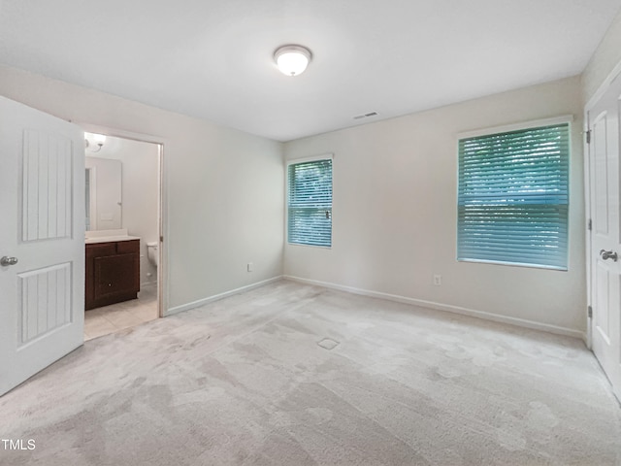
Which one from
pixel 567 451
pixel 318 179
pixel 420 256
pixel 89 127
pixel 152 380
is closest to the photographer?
pixel 567 451

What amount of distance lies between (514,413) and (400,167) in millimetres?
2817

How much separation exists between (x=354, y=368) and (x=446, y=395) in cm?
65

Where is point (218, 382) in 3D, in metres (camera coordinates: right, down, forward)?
(-0.66, 1.08, 1.96)

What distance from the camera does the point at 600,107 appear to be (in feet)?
6.76

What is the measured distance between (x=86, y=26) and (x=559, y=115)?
4015 mm

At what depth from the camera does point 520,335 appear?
2.70m

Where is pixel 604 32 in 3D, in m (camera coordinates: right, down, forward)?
(2.09, -1.43, 1.94)

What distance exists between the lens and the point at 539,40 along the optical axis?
2.02m

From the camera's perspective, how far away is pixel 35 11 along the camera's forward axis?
66.2 inches

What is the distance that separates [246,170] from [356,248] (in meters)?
2.08

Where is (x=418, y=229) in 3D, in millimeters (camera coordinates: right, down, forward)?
(1407, -44, 3541)

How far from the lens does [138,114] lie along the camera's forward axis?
9.91 ft

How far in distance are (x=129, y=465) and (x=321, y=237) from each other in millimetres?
3569

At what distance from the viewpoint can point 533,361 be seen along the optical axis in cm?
222

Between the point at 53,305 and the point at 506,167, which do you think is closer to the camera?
the point at 53,305

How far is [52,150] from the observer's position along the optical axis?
2.19 m

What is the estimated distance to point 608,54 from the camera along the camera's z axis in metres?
1.94

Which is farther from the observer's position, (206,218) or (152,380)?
(206,218)

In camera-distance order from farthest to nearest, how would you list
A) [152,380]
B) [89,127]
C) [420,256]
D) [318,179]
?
1. [318,179]
2. [420,256]
3. [89,127]
4. [152,380]

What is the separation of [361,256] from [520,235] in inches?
75.4

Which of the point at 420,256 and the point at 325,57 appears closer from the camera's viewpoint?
the point at 325,57

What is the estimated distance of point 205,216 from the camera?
12.1 ft
